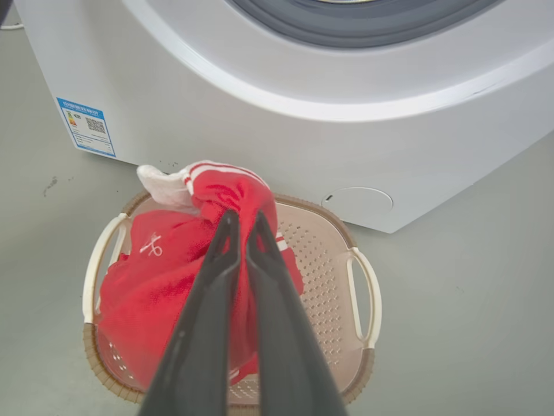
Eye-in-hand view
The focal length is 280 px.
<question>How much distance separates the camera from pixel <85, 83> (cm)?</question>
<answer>Estimated at 34.4 cm.</answer>
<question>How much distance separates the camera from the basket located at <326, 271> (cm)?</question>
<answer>Estimated at 42.4 cm.</answer>
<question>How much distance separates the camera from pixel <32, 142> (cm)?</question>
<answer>Estimated at 48.1 cm.</answer>
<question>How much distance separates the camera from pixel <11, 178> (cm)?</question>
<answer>Estimated at 44.2 cm.</answer>
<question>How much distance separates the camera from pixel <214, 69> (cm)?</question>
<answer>Estimated at 32.6 cm.</answer>
